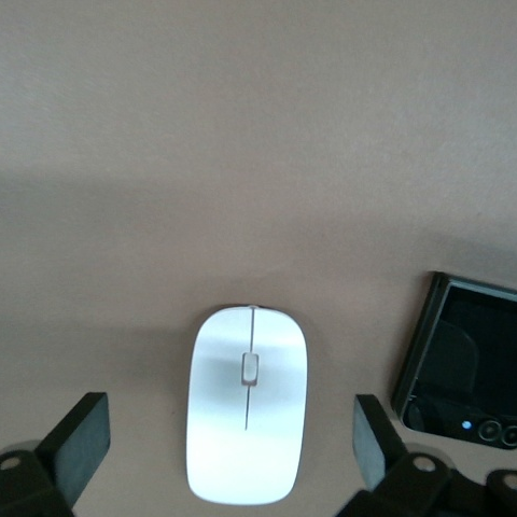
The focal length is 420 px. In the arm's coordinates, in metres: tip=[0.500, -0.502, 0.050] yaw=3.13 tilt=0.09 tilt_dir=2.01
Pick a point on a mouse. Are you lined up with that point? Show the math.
Mouse: pixel (247, 401)
Where the gripper would land: (232, 383)
Offset right in the image ≈ 0.007 m
Offset up in the image ≈ -0.010 m
Image right, in the arm's axes = (cos(yaw), sin(yaw)) = (cos(3.13), sin(3.13)) = (-1.000, 0.012)
Image up, in the arm's axes = (-sin(yaw), cos(yaw)) = (-0.012, -1.000)
Move = offset right * image right + offset up * image up = 0.007 * (-1.000, 0.012) + (-0.010) * (-0.012, -1.000) = (-0.007, 0.010) m
Target = tip + move = (0.500, -0.502) + (-0.007, 0.010) = (0.493, -0.492) m
Distance to move = sqrt((-0.007)^2 + 0.010^2) = 0.012 m
Lined up (within 0.02 m)? 0.012 < 0.02, so yes
